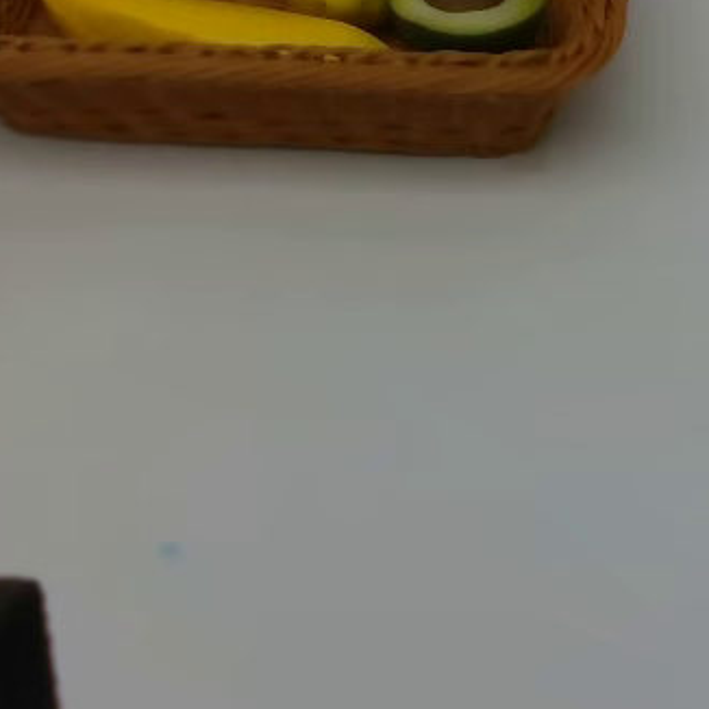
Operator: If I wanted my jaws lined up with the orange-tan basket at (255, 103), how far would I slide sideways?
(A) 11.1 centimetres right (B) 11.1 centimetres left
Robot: (B) 11.1 centimetres left
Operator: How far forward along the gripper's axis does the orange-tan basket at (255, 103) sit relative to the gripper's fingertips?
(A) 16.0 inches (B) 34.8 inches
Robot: (A) 16.0 inches
